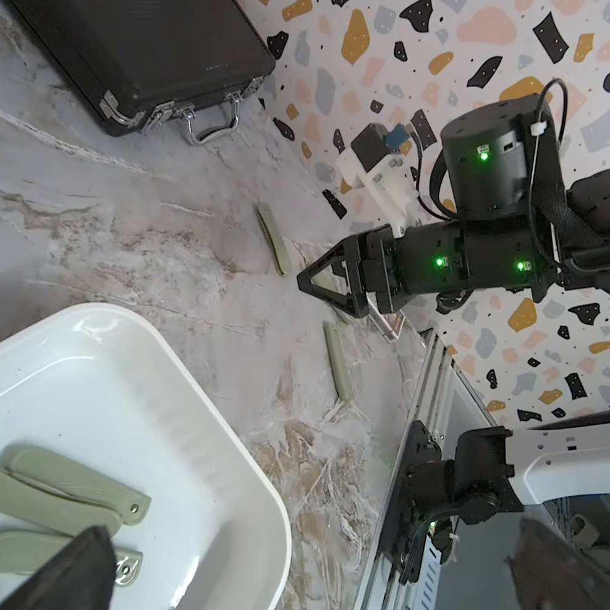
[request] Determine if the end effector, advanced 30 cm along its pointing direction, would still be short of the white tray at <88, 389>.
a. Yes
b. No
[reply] b
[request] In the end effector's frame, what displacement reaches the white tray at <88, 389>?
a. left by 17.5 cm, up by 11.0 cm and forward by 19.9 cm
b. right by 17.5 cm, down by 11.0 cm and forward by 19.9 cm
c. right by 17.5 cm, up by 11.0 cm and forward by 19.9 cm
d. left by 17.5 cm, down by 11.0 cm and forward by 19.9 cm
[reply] d
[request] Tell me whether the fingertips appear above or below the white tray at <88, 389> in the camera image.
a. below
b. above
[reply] a
